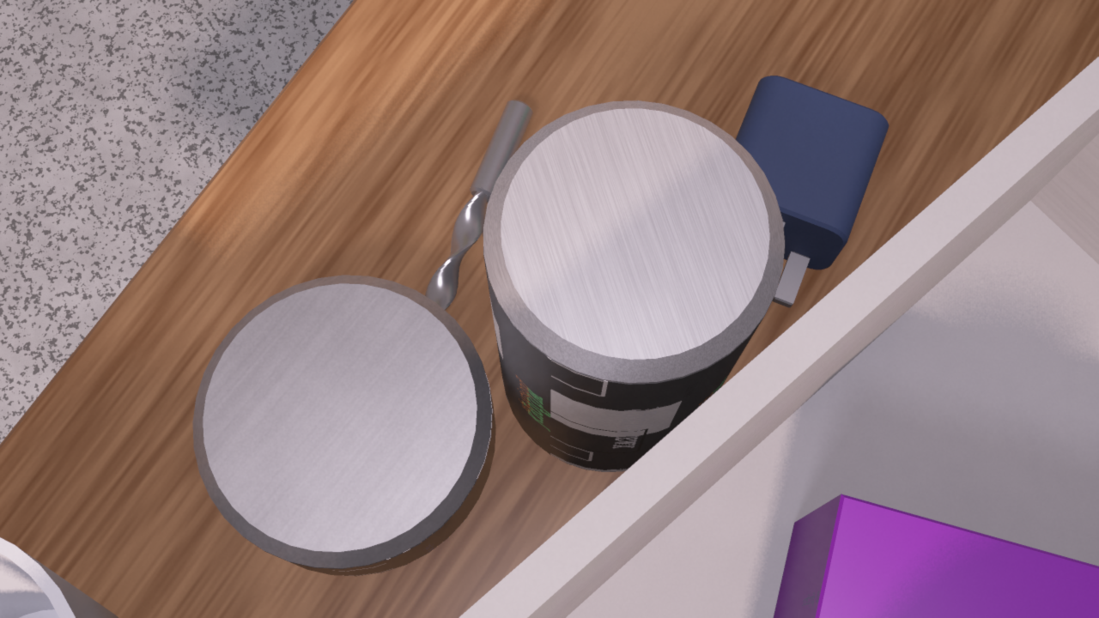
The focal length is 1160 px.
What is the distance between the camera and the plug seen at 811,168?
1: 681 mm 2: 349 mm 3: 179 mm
2
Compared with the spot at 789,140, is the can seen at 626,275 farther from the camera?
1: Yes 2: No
2
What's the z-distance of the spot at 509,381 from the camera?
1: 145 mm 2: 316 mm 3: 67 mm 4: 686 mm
2
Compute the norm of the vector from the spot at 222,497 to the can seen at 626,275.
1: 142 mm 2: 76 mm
1
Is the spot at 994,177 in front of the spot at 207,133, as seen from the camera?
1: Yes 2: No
1
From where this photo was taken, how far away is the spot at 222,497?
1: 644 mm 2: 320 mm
2
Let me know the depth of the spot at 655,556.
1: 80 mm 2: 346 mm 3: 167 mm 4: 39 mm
2
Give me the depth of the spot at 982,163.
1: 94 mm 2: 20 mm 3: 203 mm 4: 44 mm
3
